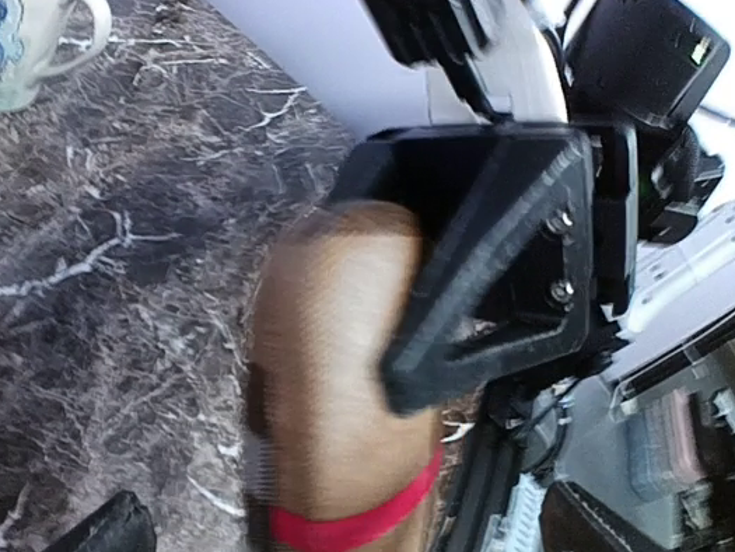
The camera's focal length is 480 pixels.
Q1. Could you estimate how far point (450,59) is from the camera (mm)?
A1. 136 mm.

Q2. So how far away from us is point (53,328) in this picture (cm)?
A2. 24.9 cm.

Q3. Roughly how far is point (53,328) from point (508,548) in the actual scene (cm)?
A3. 41.5 cm.

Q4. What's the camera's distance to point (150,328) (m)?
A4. 0.297 m.

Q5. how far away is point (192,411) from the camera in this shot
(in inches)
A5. 11.2 in.

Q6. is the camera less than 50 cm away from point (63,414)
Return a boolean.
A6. True

